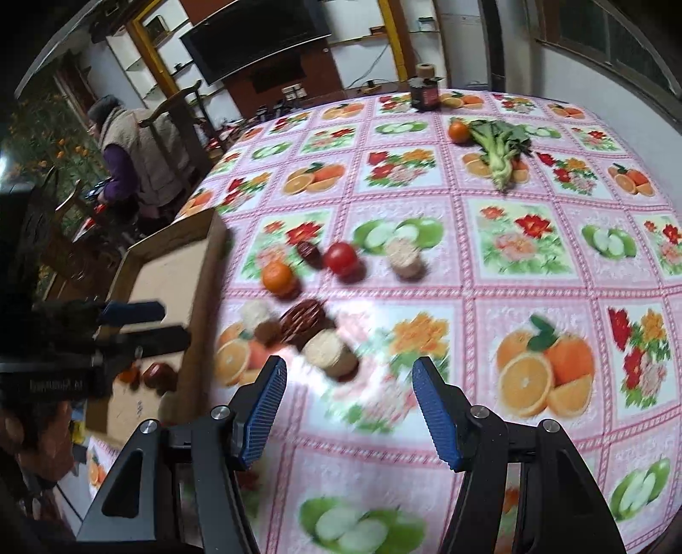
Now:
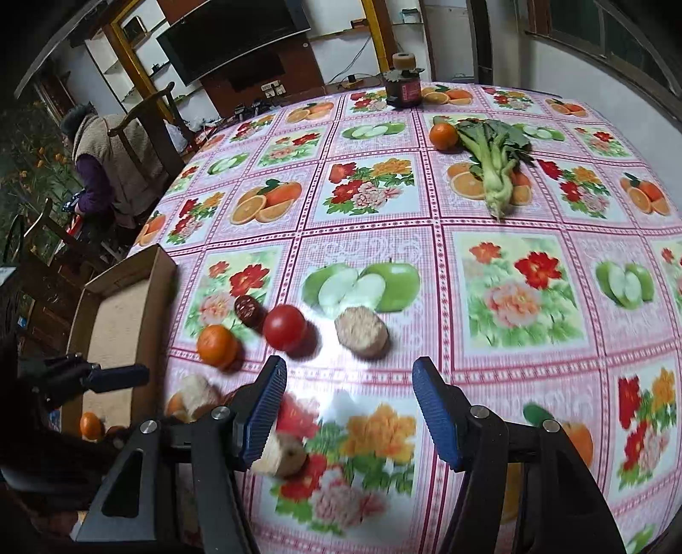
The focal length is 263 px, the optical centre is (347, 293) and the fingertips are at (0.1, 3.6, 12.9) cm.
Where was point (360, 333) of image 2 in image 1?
[404, 255]
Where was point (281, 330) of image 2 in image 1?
[339, 258]
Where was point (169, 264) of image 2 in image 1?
[222, 226]
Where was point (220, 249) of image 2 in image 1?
[274, 212]
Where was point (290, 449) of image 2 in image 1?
[347, 347]
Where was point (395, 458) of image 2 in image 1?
[434, 353]
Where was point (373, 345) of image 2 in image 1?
[413, 265]
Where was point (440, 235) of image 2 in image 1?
[458, 201]
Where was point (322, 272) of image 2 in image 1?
[368, 225]
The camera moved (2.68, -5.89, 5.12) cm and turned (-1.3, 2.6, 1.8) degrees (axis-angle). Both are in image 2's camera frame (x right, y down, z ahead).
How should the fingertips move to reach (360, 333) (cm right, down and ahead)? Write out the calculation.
Match in image 1: (404, 255)
Lens distortion: small
With the camera's turn undone = (404, 255) rotated by (1.3, -2.6, -1.8) degrees = (390, 248)
Shift in y = 248 - 333 = -85 px
Pixels from centre = 248 - 293 = -45 px
Depth = (focal length * move down - pixels from centre * move ahead) / shift = (263 * (-5.89) - (-45) * 5.12) / (-85) = (-1549.07 - (-230.4)) / (-85) = -1318.67 / (-85) = 15.5 cm
Right of the camera = (x - centre x) * depth / focal length = (360 - 347) * 15.5 / 263 = 0.8 cm
Down from the camera = (y - centre y) * depth / focal length = (333 - 293) * 15.5 / 263 = 2.4 cm
Offset = (right, down, depth) - fingertips = (0.8, 2.4, 15.5) - (0.1, 3.6, 12.9) = (0.7, -1.2, 2.6) cm
Between the fingers? no
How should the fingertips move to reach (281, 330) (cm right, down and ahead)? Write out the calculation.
Match in image 1: (339, 258)
Lens distortion: small
With the camera's turn undone = (339, 258) rotated by (1.3, -2.6, -1.8) degrees = (326, 252)
Shift in y = 252 - 330 = -78 px
Pixels from centre = 252 - 293 = -41 px
Depth = (focal length * move down - pixels from centre * move ahead) / shift = (263 * (-5.89) - (-41) * 5.12) / (-78) = (-1549.07 - (-209.92)) / (-78) = -1339.15 / (-78) = 17.2 cm
Right of the camera ~ -4.5 cm
Down from the camera ~ 2.5 cm
Offset = (right, down, depth) - fingertips = (-4.5, 2.5, 17.2) - (0.1, 3.6, 12.9) = (-4.6, -1.1, 4.3) cm
Between the fingers? no
